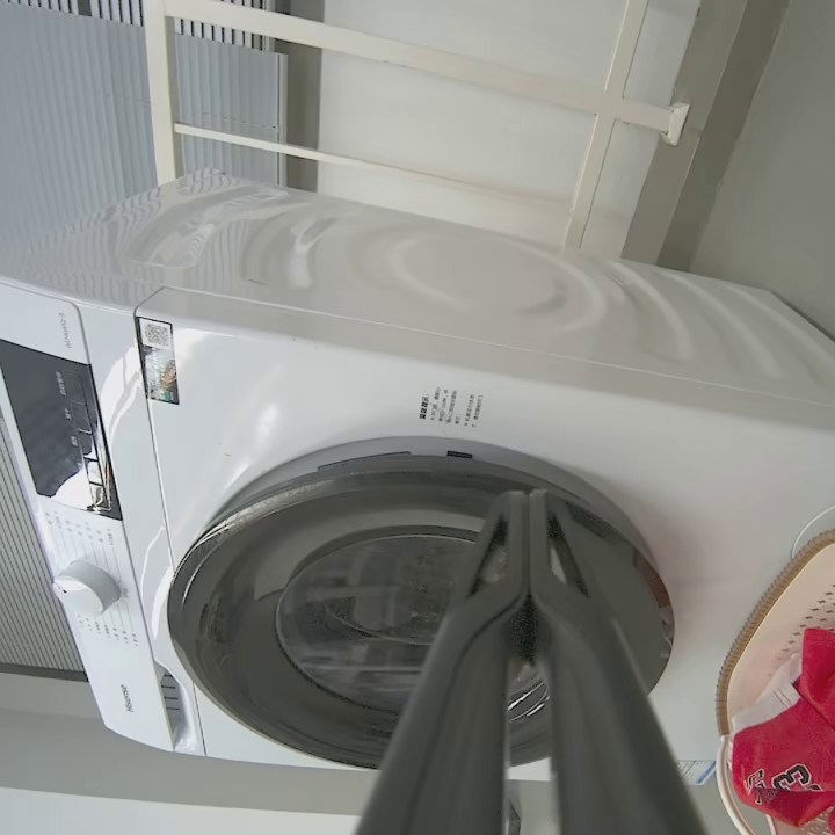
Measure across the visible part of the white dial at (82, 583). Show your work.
True size ~ 5.5 cm
Edge pixels: (67, 566), (104, 610)
Size in pixels = sqrt((104 - 67)**2 + (610 - 566)**2) = 57 px
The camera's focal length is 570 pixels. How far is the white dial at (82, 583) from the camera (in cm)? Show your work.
Distance from the camera = focal length * true size / size in pixels = 570 * 5.5 / 57 = 55.0 cm
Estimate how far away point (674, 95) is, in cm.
112.4
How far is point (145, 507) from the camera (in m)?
0.489
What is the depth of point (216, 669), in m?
0.535
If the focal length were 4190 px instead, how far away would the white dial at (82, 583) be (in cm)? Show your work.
Distance from the camera = focal length * true size / size in pixels = 4190 * 5.5 / 57 = 404.3 cm
